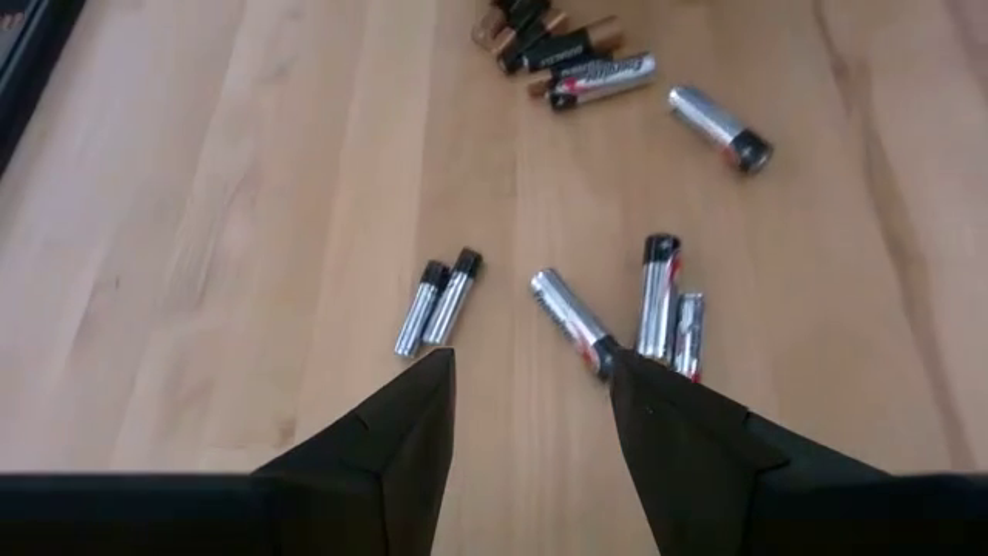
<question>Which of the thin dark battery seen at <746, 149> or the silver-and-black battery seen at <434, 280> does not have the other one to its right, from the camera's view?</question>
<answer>The thin dark battery</answer>
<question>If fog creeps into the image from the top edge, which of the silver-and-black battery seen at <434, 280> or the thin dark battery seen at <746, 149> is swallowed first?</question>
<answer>The thin dark battery</answer>
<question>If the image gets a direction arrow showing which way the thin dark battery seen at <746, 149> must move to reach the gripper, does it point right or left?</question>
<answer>Left</answer>
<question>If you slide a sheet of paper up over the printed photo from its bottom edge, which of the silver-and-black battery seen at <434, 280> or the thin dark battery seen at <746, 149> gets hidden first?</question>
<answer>The silver-and-black battery</answer>
